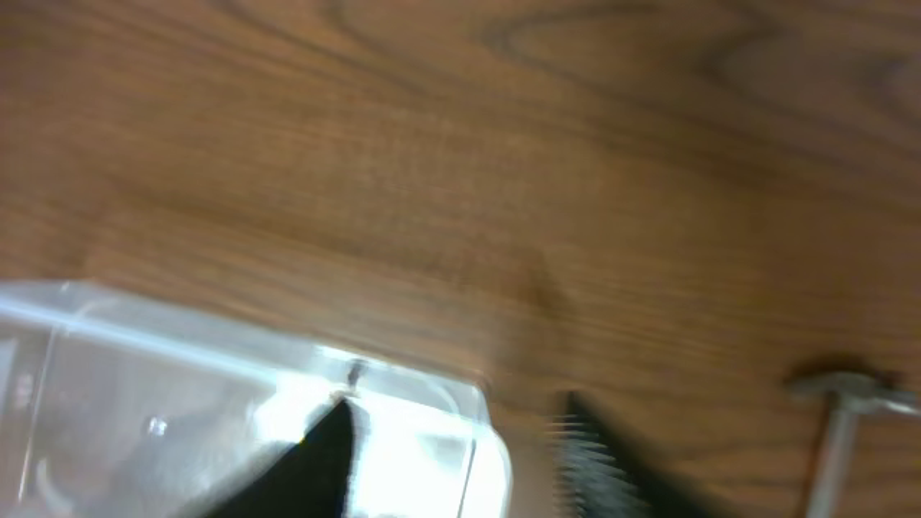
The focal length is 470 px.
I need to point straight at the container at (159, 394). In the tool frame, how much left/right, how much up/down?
left: 20.0 cm, down: 14.1 cm
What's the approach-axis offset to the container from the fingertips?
17.0 cm
